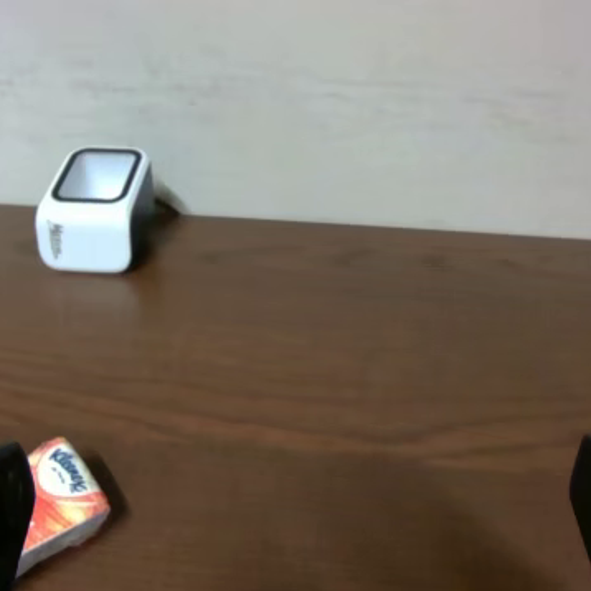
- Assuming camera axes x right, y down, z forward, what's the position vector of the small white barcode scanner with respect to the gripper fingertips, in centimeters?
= (-17.4, -11.4, 38.2)
